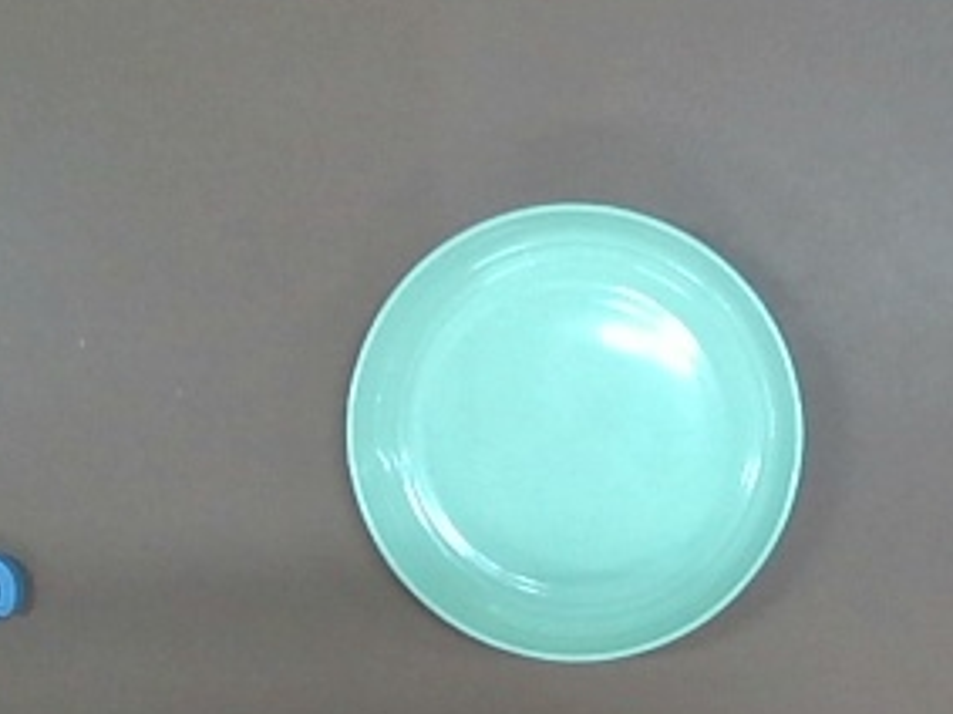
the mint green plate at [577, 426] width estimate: 0.198 m
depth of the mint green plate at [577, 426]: 0.587 m
